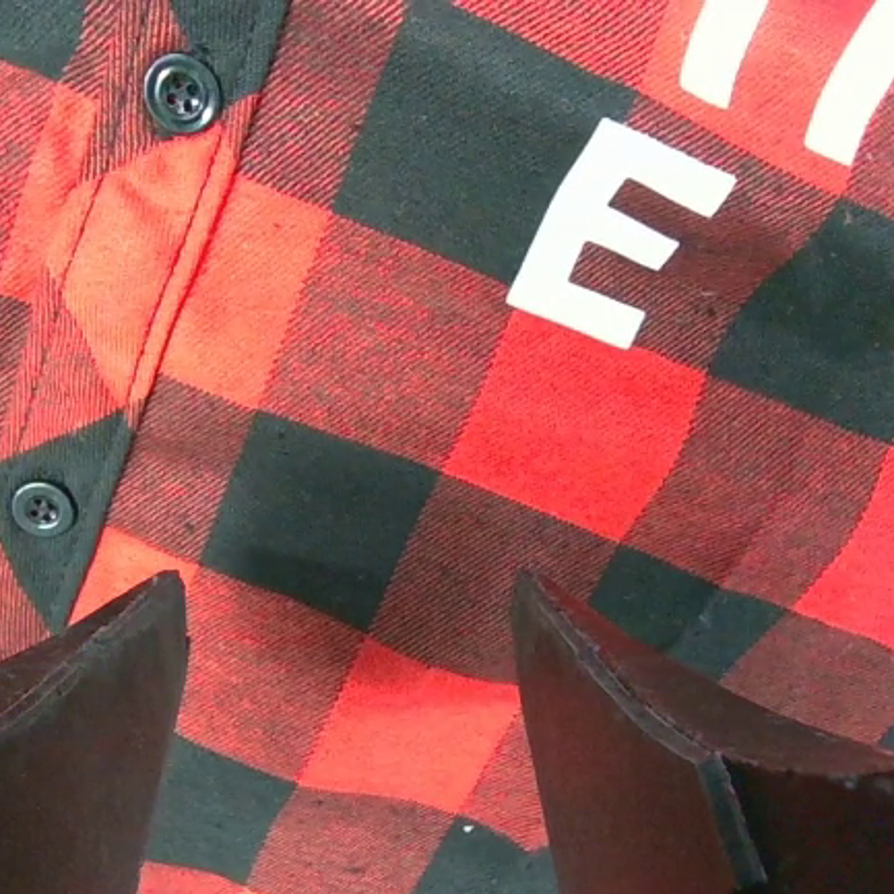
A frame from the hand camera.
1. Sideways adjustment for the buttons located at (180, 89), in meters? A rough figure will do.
0.03 meters left.
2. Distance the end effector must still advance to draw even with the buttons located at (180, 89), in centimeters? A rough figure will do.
About 6 centimeters.
